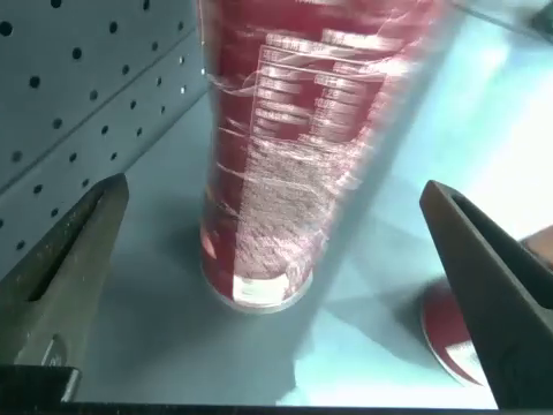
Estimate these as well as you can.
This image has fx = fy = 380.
Measured from the camera, the closer of the surface at (31,206) and the surface at (73,20) is the surface at (73,20).
In this photo, of the surface at (48,346) and the surface at (122,294), the one closer to the camera is the surface at (48,346).
Taking depth into account, the surface at (191,214) and the surface at (333,360) are 117 millimeters apart.
Between the surface at (191,214) and the surface at (333,360), the one closer to the camera is the surface at (333,360).
Measured from the camera, the surface at (21,213) is 176 millimeters away.
